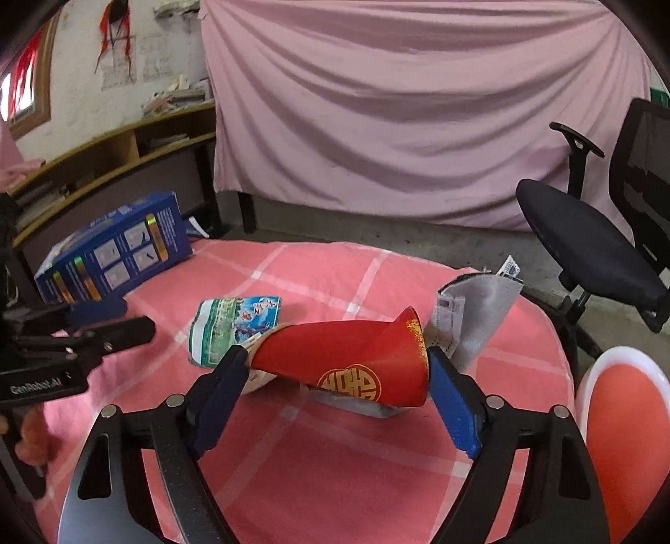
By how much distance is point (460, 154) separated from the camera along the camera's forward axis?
2.331ft

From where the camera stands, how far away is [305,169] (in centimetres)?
94.2

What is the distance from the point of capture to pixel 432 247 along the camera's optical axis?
104.4 cm

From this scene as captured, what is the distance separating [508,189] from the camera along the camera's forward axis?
68.5cm

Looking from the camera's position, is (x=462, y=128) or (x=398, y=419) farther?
(x=462, y=128)

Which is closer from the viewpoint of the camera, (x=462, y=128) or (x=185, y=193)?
(x=462, y=128)

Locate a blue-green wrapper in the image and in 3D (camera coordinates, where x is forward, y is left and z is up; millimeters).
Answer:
(233, 327), at (176, 72, -34)

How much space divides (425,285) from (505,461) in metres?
0.197

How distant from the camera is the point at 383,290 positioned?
0.740ft

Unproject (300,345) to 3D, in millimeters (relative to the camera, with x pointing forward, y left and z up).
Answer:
(108, 14, -28)

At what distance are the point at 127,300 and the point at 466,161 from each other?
935mm

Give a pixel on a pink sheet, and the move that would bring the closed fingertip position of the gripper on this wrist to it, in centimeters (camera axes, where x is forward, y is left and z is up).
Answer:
[418,104], offset (53.5, -28.1, 60.8)

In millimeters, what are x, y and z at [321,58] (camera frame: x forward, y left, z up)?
(659, 38, 783)

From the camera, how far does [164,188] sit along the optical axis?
3.398 feet

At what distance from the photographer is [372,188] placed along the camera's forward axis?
2.955ft

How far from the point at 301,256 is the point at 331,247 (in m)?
0.036

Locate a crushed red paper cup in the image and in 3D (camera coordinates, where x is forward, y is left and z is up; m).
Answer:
[347,364], at (0.101, -0.006, -0.035)

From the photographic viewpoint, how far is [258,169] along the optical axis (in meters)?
0.987

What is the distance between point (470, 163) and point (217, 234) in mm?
1304

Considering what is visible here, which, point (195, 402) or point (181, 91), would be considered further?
point (181, 91)

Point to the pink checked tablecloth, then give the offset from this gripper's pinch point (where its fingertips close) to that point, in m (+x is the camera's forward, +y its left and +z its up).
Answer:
(318, 460), offset (-0.017, 0.009, -0.060)
